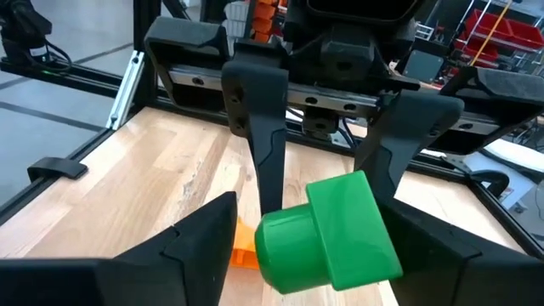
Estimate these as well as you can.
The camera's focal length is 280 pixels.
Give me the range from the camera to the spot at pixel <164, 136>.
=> 19.2 in
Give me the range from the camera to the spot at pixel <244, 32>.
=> 96.6 in
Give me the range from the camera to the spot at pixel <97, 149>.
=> 16.4 in
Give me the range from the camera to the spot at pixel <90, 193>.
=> 13.5 in
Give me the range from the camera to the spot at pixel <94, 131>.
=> 70.1 in
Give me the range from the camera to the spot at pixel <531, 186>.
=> 66.5 in
